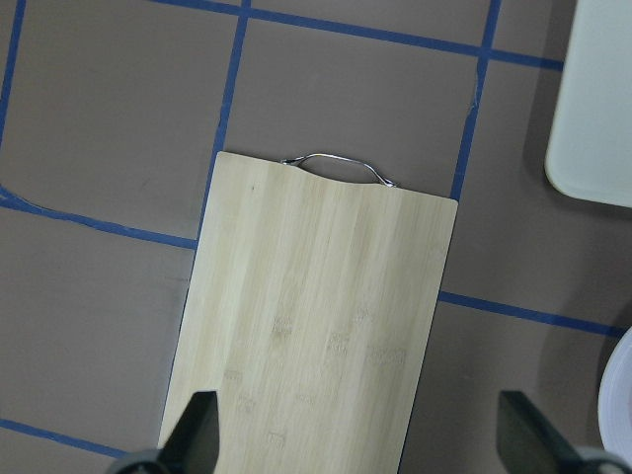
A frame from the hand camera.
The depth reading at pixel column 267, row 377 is 45.4 centimetres.
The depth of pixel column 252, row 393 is 45.6 centimetres.
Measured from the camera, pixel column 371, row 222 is 44.2 centimetres away.
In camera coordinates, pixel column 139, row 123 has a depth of 47.2 centimetres.
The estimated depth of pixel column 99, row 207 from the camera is 47.9 centimetres.
